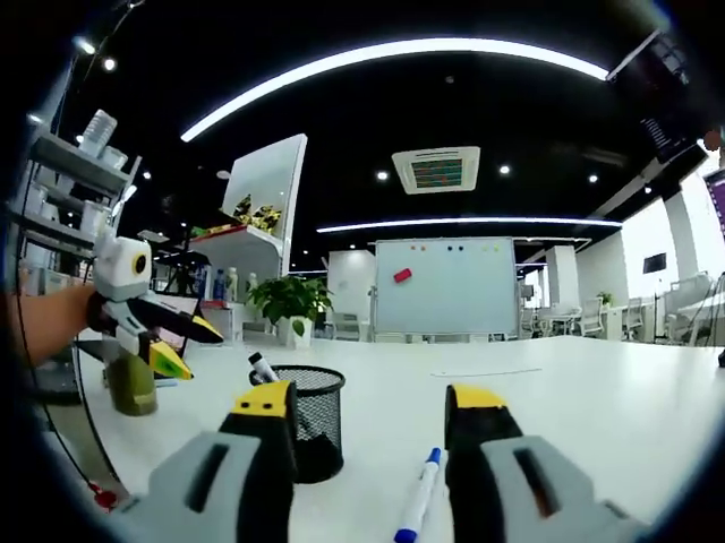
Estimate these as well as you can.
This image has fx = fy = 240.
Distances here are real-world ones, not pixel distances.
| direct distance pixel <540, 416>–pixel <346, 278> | 545.5 cm. |
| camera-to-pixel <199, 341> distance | 23.2 cm. |
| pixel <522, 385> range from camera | 36.7 cm. |
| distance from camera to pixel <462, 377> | 49.3 cm. |
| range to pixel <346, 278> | 560.7 cm. |
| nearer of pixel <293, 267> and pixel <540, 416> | Pixel <540, 416>. |
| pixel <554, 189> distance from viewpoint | 319.4 cm. |
